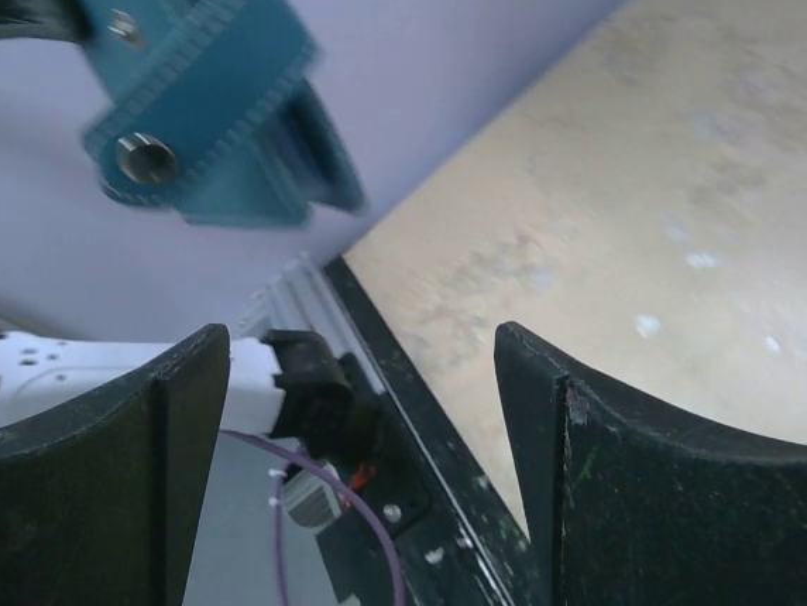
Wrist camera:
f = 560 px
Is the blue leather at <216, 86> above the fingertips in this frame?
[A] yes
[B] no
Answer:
[A]
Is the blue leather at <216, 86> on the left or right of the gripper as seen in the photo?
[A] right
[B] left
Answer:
[B]
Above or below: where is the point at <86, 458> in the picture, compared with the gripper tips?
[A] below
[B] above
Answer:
[A]
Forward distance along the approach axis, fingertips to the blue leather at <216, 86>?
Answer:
0.014 metres
